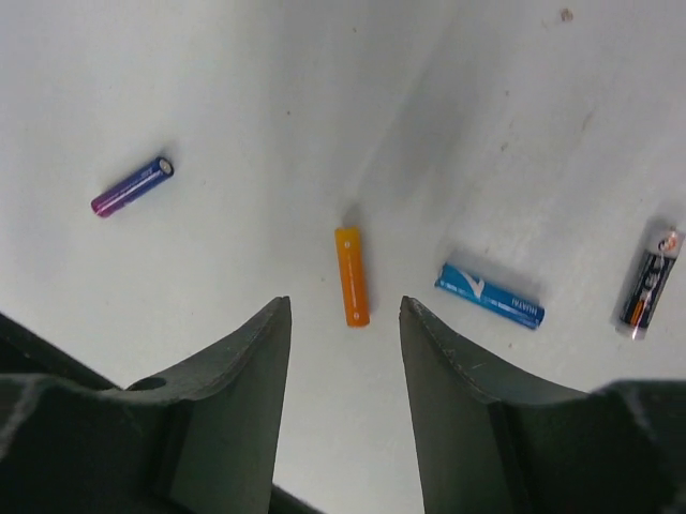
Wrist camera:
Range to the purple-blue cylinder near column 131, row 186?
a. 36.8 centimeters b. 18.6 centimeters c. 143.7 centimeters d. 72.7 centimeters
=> b
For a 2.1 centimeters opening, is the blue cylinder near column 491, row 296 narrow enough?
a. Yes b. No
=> a
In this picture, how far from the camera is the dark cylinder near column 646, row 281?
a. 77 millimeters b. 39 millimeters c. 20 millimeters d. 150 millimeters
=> d
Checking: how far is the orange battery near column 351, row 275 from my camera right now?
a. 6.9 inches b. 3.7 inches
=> a
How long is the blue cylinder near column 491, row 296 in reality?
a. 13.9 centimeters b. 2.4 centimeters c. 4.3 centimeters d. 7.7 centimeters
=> c
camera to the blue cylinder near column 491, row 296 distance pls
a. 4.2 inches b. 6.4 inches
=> b
